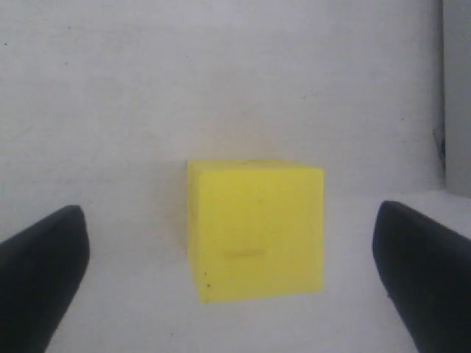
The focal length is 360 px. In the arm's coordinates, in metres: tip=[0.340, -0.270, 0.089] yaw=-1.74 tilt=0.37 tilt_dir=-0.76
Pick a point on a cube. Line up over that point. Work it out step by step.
Cube: at (255, 209)
Going straight down, the gripper lands at: (218, 227)
Offset right in the picture ≈ 0.017 m
Offset up in the picture ≈ 0.007 m
Picture right, in the arm's axes = (cos(yaw), sin(yaw)) = (cos(-1.74), sin(-1.74)) = (-0.168, -0.986)
Picture up, in the arm's axes = (-sin(yaw), cos(yaw)) = (0.986, -0.168)
Move = offset right × picture right + offset up × picture up = 0.017 × (-0.168, -0.986) + 0.007 × (0.986, -0.168) = (0.004, -0.018) m
New position = tip + move = (0.340, -0.270) + (0.004, -0.018) = (0.344, -0.288) m
Length of the move = √(0.004² + (-0.018)²) = 0.018 m
Already lined up (within 0.02 m)? 0.018 < 0.02, so yes
